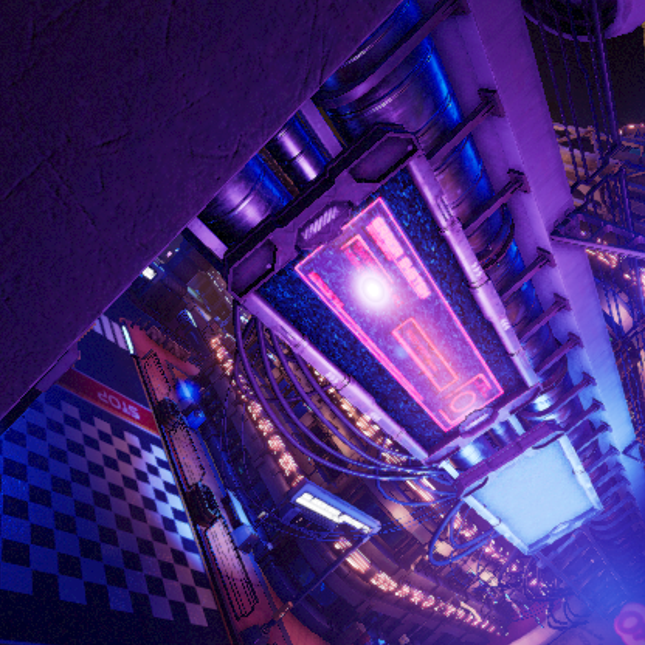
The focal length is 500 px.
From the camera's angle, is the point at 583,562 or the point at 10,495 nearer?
the point at 10,495

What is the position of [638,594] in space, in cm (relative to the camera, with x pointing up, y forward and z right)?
(-1785, 3128, 2055)

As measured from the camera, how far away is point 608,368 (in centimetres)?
1277

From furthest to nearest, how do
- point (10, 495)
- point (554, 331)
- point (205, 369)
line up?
point (205, 369) > point (10, 495) > point (554, 331)

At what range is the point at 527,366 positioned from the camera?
10.1m

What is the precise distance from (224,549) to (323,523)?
8872 mm

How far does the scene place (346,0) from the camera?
4.66 m

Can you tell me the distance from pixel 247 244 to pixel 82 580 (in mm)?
14295

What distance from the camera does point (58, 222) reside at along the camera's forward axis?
4347 mm

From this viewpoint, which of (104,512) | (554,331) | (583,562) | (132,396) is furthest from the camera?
(132,396)

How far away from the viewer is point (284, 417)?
29788mm

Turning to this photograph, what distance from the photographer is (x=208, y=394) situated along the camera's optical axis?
36052 mm

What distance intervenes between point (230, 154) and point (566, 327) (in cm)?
990

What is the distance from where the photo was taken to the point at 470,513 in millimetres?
23811

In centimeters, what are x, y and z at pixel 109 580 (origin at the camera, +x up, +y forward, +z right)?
(-886, 1597, -729)

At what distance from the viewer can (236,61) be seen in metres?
4.46

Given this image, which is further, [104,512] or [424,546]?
[424,546]

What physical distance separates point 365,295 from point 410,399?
2948 millimetres

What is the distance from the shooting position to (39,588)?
44.7 feet

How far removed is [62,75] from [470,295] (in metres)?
6.62

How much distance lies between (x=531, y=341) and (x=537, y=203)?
364cm

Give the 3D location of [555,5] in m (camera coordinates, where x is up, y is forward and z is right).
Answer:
(5.04, 8.64, 3.74)

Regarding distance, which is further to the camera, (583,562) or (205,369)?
(205,369)
